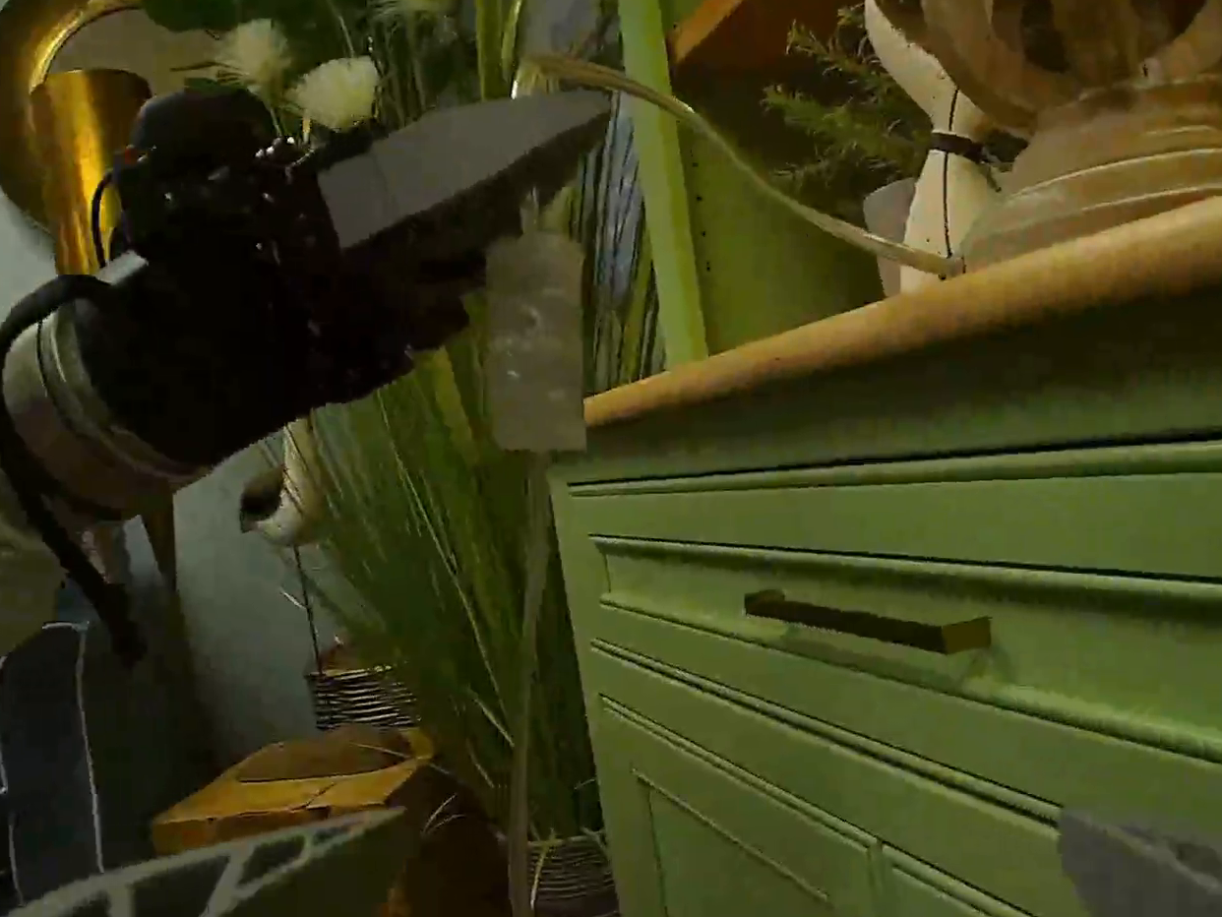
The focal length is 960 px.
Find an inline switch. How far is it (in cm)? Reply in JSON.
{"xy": [537, 340], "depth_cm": 27.2}
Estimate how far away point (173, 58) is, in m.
1.923
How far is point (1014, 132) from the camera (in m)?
0.353
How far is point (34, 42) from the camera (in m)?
1.794
